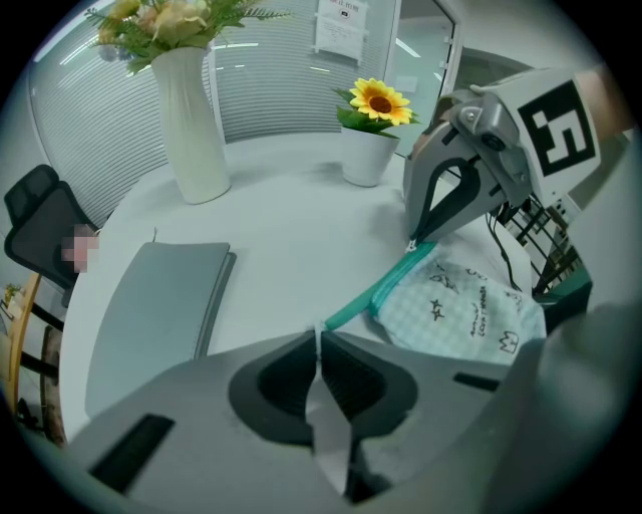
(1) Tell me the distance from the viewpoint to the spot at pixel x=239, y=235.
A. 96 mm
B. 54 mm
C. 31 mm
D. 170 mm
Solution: D
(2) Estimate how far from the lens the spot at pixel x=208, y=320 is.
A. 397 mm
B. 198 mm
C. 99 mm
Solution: C
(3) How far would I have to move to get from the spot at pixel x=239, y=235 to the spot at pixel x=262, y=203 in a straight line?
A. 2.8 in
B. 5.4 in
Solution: A
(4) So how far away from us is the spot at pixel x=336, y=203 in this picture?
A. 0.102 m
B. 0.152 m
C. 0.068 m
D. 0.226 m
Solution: D
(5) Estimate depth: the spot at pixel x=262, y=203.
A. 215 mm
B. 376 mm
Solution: A
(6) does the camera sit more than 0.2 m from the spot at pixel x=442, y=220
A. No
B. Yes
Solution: A
